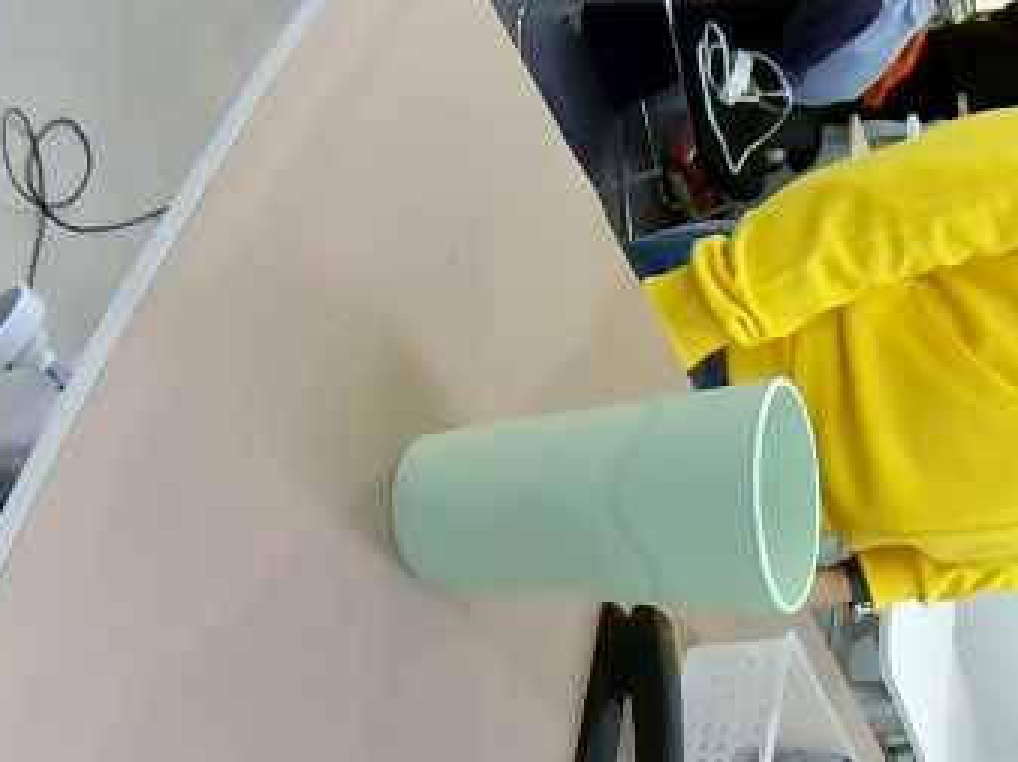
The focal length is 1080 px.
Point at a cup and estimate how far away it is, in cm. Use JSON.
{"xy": [673, 498], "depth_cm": 37.8}
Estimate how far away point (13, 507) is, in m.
0.287
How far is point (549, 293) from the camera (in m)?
0.579
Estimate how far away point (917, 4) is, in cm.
263.1
